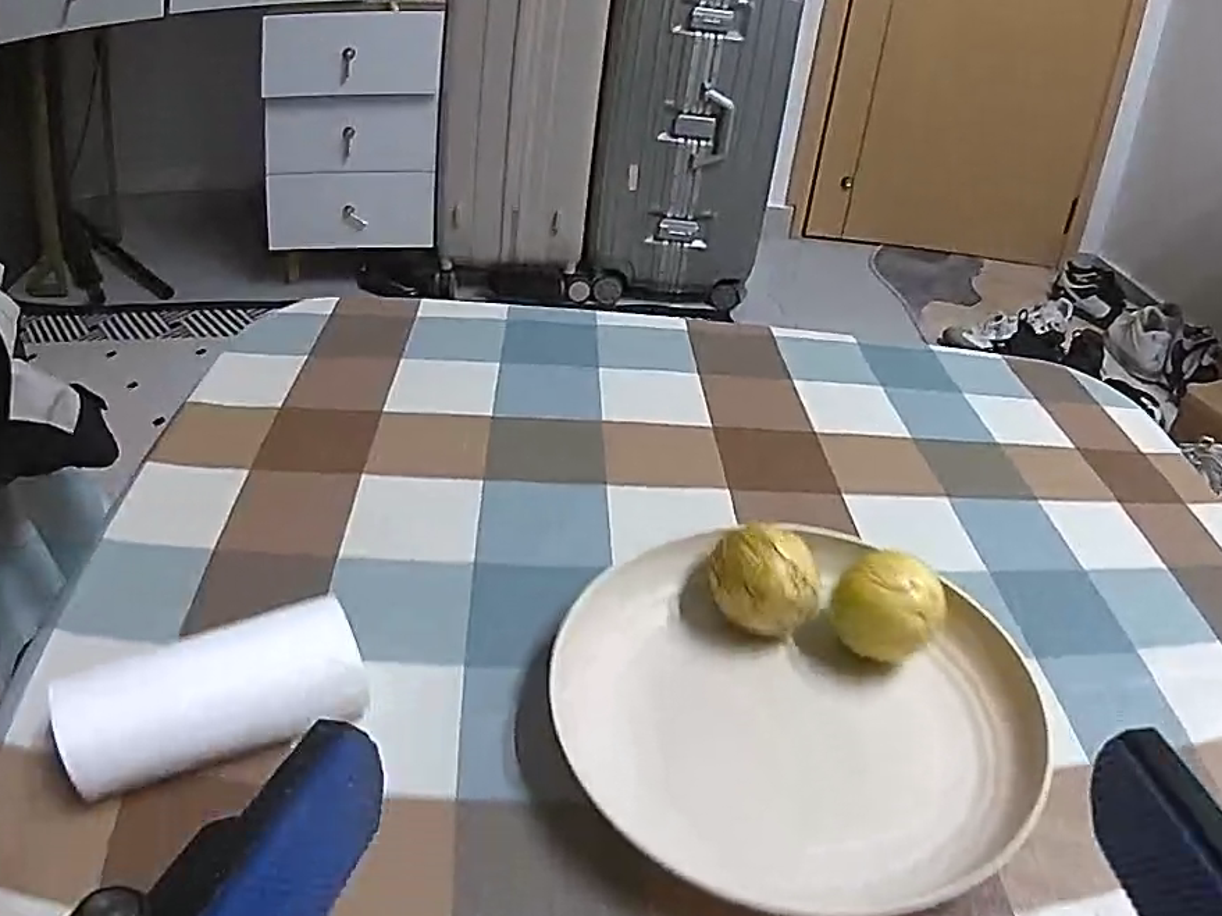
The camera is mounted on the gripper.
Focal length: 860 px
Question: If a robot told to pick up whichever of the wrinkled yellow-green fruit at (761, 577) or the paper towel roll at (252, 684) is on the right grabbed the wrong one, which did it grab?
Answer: the paper towel roll

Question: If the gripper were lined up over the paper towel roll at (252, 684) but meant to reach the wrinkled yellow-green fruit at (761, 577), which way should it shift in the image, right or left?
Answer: right

